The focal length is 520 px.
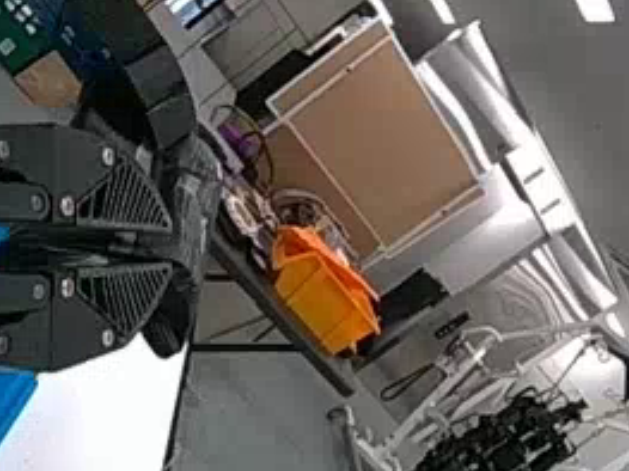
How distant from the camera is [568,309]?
5110 mm

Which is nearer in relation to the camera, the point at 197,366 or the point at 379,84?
the point at 197,366

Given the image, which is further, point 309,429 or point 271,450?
point 309,429

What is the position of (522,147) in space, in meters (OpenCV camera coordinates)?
(1.827, -0.778, 4.505)

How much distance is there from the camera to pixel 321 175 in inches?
140.38

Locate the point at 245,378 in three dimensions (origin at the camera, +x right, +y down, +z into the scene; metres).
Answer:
(-0.368, 0.764, 2.761)

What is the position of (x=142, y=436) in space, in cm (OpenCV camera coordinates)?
(-18.3, 21.4, 55.4)

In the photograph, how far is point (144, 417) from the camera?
1.898ft

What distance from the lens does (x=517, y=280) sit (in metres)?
4.977

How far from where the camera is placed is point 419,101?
3.442 m

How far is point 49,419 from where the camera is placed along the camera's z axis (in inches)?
18.27

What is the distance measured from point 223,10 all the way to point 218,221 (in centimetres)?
517.0

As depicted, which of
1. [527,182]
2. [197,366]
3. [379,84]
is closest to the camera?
[197,366]

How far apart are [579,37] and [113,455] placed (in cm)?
357.8

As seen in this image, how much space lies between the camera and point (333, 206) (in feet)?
11.895

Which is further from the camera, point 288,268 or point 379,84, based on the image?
point 379,84

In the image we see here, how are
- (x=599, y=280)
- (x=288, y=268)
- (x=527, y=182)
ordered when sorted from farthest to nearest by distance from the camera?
1. (x=599, y=280)
2. (x=527, y=182)
3. (x=288, y=268)

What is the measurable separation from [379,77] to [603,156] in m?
1.865

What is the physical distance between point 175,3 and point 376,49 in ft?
11.867

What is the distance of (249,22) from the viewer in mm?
5801

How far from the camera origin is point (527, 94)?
4285 millimetres

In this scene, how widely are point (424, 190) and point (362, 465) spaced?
73.20 inches

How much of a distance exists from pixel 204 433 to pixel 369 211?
6.576 feet
